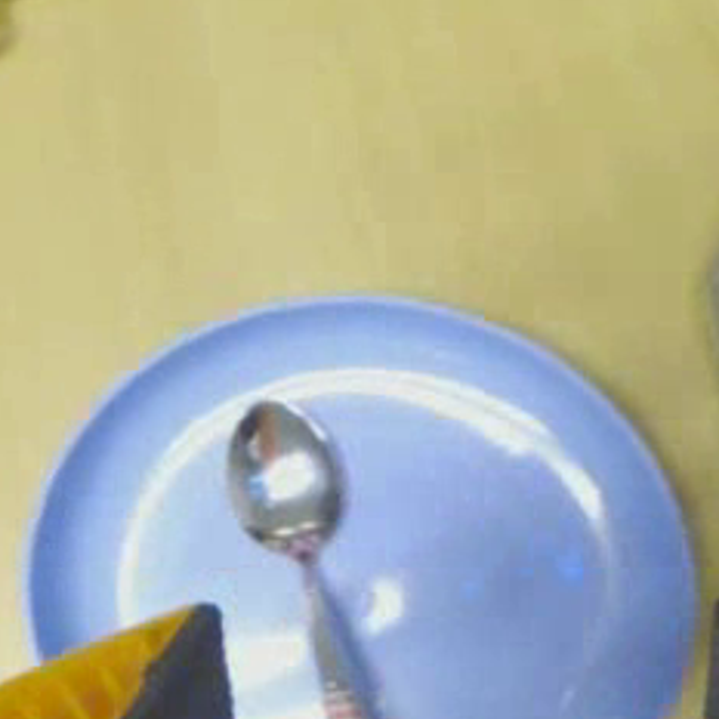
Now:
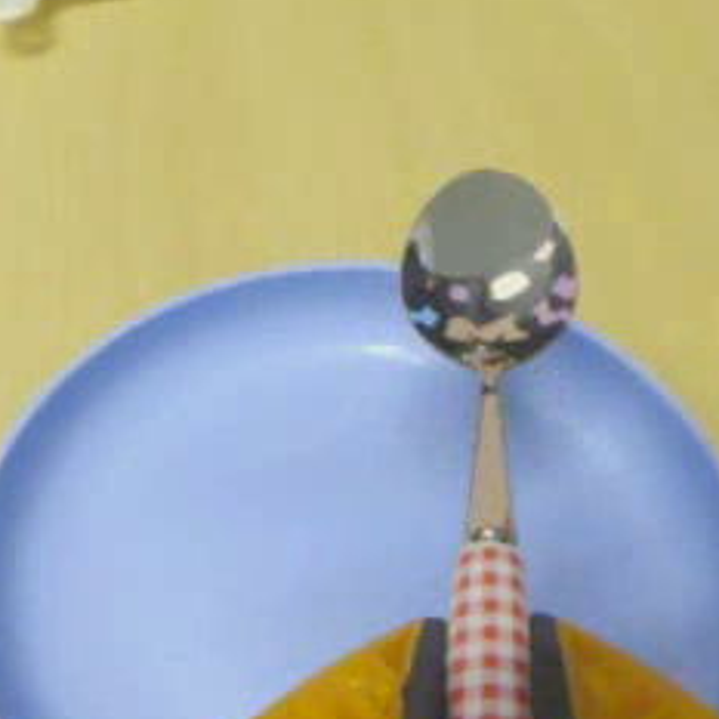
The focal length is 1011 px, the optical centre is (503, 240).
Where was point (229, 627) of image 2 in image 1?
[256, 629]
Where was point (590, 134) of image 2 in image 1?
[560, 86]
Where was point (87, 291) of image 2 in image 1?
[91, 320]
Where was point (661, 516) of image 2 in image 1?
[601, 530]
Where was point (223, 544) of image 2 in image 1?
[242, 558]
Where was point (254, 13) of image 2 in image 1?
out of view
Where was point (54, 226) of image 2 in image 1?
[49, 254]
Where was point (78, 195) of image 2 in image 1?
[66, 217]
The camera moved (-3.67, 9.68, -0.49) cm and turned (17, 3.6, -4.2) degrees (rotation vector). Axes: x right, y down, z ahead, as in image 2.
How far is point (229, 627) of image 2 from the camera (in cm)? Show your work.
Same point in image 1: (256, 629)
Lens distortion: too large to triangulate
Depth ≈ 23.6 cm
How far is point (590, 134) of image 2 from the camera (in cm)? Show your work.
Same point in image 1: (560, 86)
Lens distortion: too large to triangulate
Depth ≈ 39.7 cm
